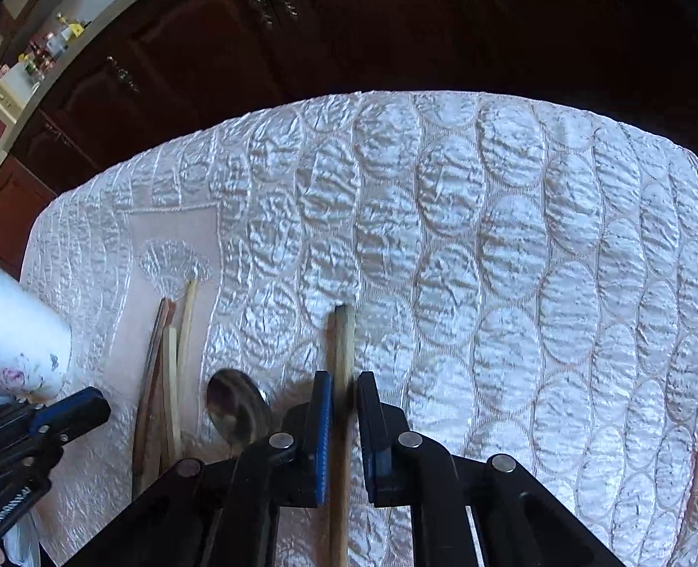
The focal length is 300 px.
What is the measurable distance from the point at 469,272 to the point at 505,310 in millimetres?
25

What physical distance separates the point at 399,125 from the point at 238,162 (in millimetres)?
92

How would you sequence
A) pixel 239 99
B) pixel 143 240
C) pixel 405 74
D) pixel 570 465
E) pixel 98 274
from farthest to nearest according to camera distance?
1. pixel 239 99
2. pixel 405 74
3. pixel 98 274
4. pixel 143 240
5. pixel 570 465

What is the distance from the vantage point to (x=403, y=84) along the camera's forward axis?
608 millimetres

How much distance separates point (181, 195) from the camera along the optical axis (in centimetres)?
17.5

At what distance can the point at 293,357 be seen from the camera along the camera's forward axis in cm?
14.9

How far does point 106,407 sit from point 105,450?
0.122 feet

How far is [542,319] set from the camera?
120 mm

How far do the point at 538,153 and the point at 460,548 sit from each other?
0.153 meters

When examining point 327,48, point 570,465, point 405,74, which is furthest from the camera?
point 405,74

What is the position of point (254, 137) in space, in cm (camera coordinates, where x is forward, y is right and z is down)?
(15.6, -5.4, -8.6)

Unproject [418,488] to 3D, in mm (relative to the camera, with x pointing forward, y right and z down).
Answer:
(58, 17, 48)

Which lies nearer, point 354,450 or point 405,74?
point 354,450

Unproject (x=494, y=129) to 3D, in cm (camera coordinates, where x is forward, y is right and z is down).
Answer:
(12.0, 7.0, -7.5)

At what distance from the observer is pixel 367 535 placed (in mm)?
103

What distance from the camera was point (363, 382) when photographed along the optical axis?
0.108 m

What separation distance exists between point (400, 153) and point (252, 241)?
0.092m

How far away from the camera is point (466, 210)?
130mm

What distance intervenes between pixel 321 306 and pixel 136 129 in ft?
3.088

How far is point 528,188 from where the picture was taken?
11.9 cm

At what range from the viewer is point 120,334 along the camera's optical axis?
7.25 inches

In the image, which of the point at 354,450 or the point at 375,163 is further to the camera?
the point at 375,163
